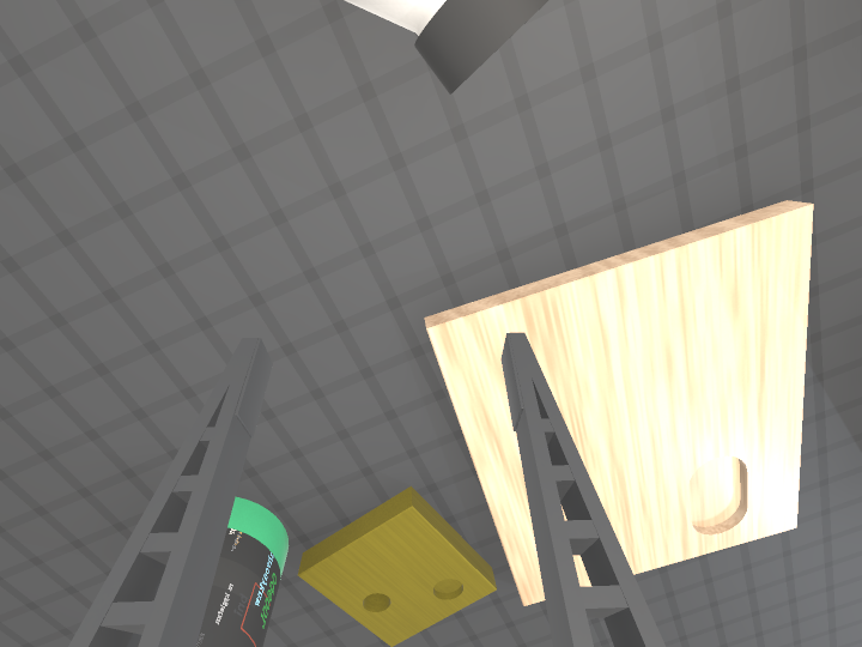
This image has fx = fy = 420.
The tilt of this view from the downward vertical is 23°.
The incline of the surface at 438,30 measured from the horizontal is 48°.
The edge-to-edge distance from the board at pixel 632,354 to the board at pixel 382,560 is 0.01 metres.
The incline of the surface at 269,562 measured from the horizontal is 90°.
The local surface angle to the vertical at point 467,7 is 69°.
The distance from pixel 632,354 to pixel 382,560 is 0.13 metres.
